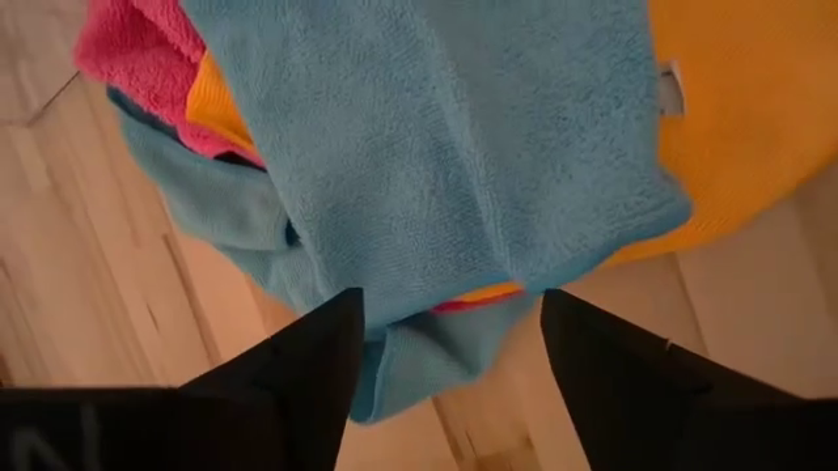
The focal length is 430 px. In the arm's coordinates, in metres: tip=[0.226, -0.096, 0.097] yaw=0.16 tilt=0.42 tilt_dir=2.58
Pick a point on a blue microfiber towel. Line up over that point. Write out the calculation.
Blue microfiber towel: at (428, 352)
Where the gripper would land: (494, 281)
Error right in the picture ≈ -0.035 m
Error up in the picture ≈ -0.039 m
Picture right, in the arm's axes = (cos(yaw), sin(yaw)) = (cos(0.16), sin(0.16)) = (0.987, 0.159)
Picture up, in the arm's axes = (-sin(yaw), cos(yaw)) = (-0.159, 0.987)
Move = error right × picture right + error up × picture up = -0.035 × (0.987, 0.159) + (-0.039) × (-0.159, 0.987) = (-0.028, -0.044) m
Target = tip + move = (0.226, -0.096) + (-0.028, -0.044) = (0.198, -0.140) m
Distance to move = √((-0.028)² + (-0.044)²) = 0.052 m
Lined up already (within 0.02 m)? 0.052 ≥ 0.02, so no
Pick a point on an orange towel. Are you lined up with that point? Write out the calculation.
Orange towel: at (749, 143)
Where the gripper would land: (494, 281)
Error right in the picture ≈ 0.089 m
Error up in the picture ≈ 0.051 m
Picture right, in the arm's axes = (cos(yaw), sin(yaw)) = (cos(0.16), sin(0.16)) = (0.987, 0.159)
Picture up, in the arm's axes = (-sin(yaw), cos(yaw)) = (-0.159, 0.987)
Move = error right × picture right + error up × picture up = 0.089 × (0.987, 0.159) + 0.051 × (-0.159, 0.987) = (0.080, 0.064) m
Target = tip + move = (0.226, -0.096) + (0.080, 0.064) = (0.306, -0.032) m
Distance to move = √(0.080² + 0.064²) = 0.102 m
Lined up (within 0.02 m)? 0.102 ≥ 0.02, so no
